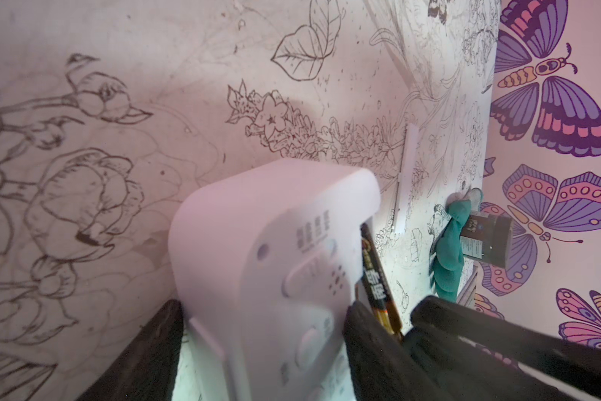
the white alarm target offset from the fingertips: Right by 0.0 inches, up by 1.8 inches, back by 0.4 inches.
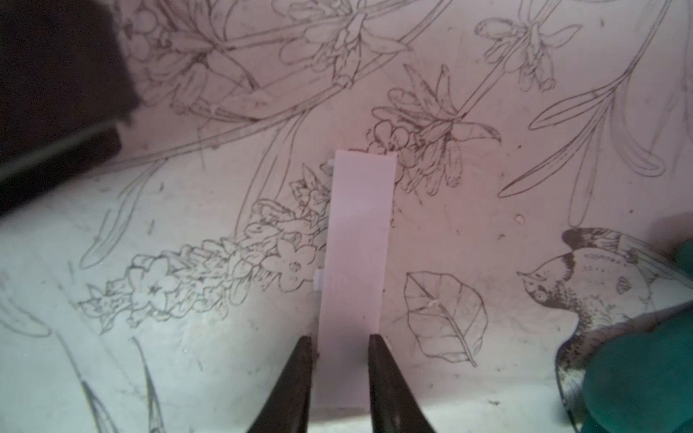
the white plastic strip at (364, 173) target offset from the fingertips: Right by 0.3 inches, up by 2.3 inches, forward by 1.1 inches.
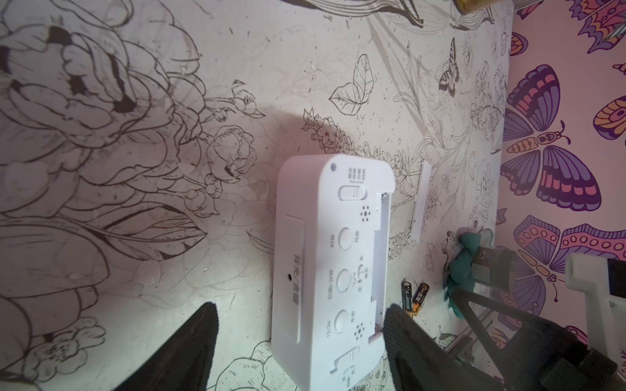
the white alarm at (333, 196) target offset from the fingertips: Right by 0.7 inches, up by 1.3 inches, forward by 1.7 inches.
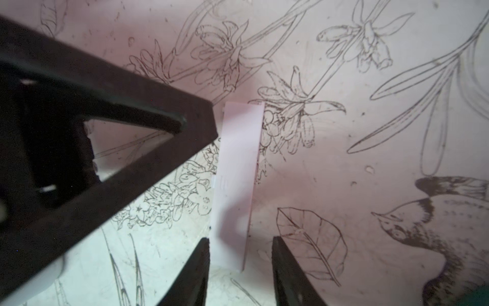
the white plastic strip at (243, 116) target offset from the fingertips: Right by 0.0 inches, up by 2.3 inches, forward by 1.7 inches.
